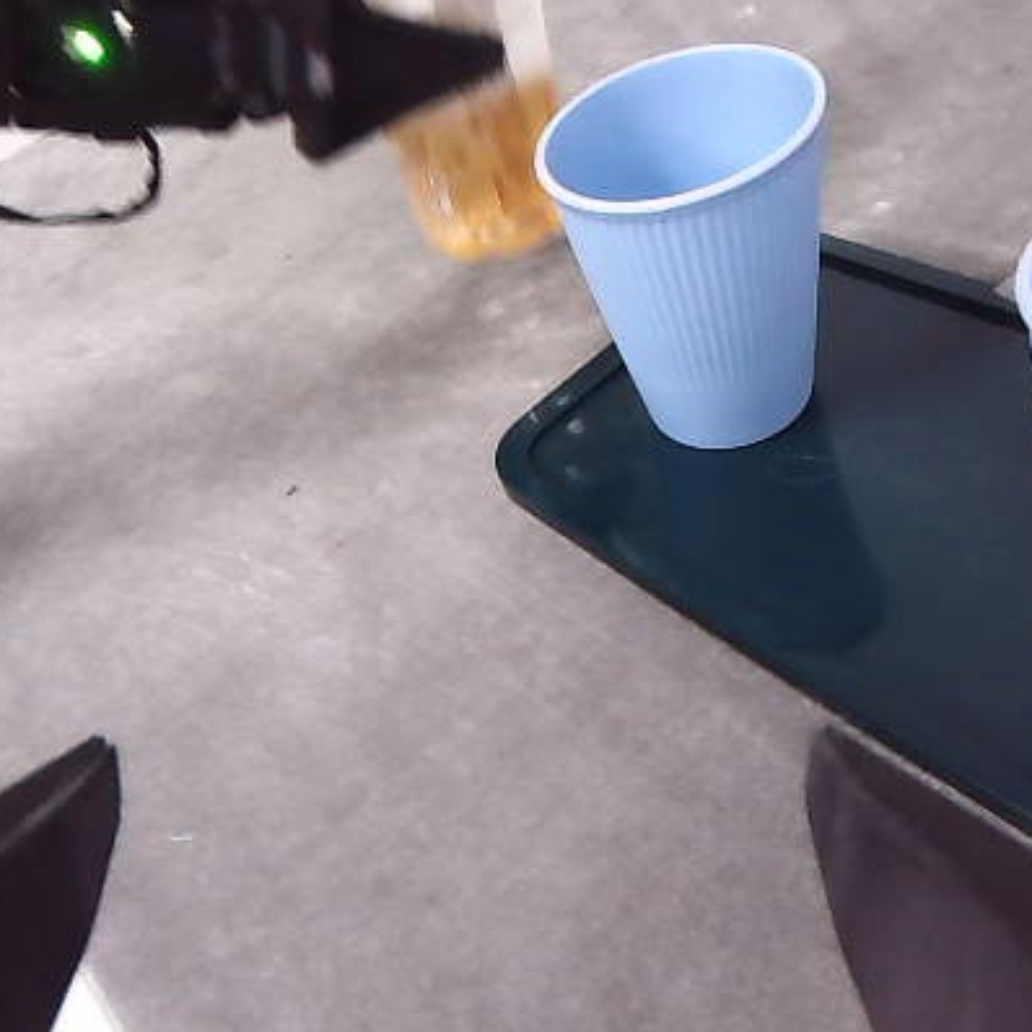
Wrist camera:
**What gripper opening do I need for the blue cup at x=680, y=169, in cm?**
7.2 cm wide.

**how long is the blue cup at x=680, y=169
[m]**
I make the blue cup at x=680, y=169 about 0.122 m.

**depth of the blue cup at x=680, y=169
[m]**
Somewhere near 0.376 m.

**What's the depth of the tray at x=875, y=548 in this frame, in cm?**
Maybe 34.4 cm.

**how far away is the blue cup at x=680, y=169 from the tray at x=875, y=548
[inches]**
Just about 5.3 in.

